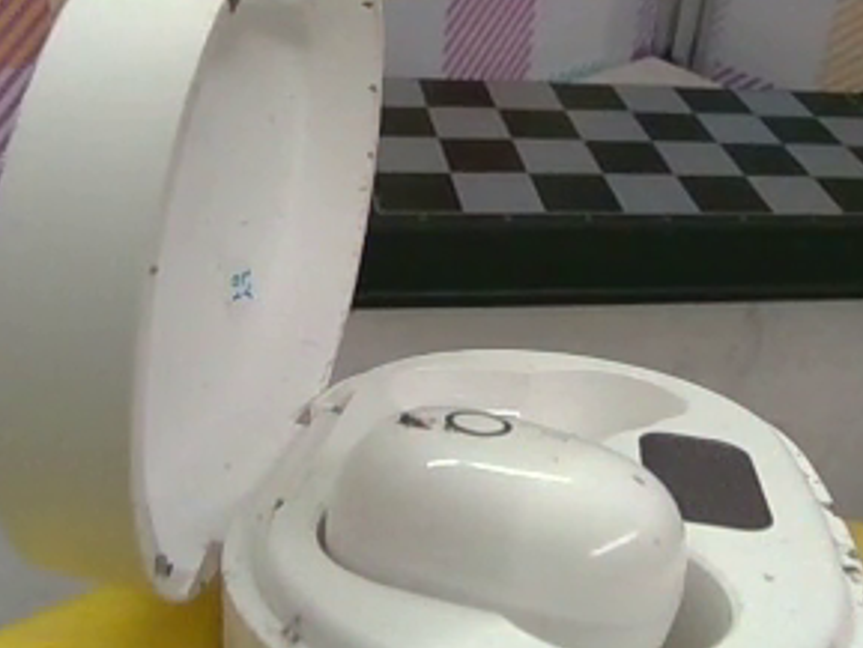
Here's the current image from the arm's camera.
Picture this frame reflected across its vertical center line. On which side of the small white earbud at 503,515, left or right, does the lid land?
A) right
B) left
A) right
If the image were rotated 180 degrees, which side would the lid be on, right or left?
A) left
B) right
B) right
